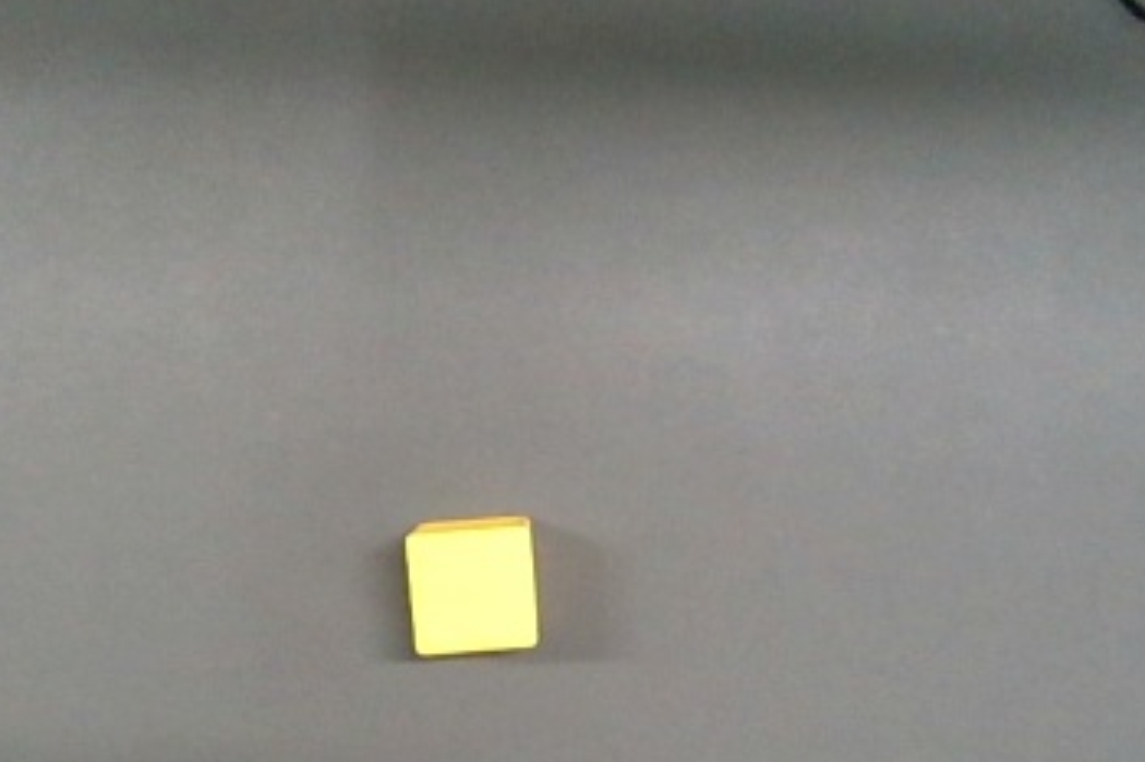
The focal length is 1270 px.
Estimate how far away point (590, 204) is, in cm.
54.4
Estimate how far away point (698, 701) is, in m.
0.57
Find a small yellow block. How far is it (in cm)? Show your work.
Position in the image: (469, 567)
Edge pixels: (467, 522), (478, 653)
Size in pixels = sqrt((478 - 467)^2 + (653 - 522)^2) = 131 px
Actual size ≈ 5.3 cm
Distance from the camera = focal length * actual size / size in pixels = 1270 * 5.3 / 131 = 51.4 cm
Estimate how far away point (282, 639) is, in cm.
57.0
